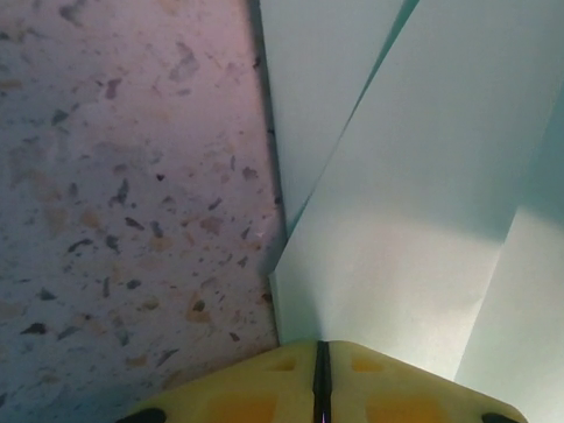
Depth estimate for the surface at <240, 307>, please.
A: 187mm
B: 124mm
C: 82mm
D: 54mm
C
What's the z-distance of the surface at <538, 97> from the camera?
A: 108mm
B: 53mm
A
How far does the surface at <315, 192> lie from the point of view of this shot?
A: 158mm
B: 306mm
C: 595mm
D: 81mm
D
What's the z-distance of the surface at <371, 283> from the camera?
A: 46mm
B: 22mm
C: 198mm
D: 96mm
D
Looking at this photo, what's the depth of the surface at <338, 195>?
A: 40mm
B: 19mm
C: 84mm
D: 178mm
C
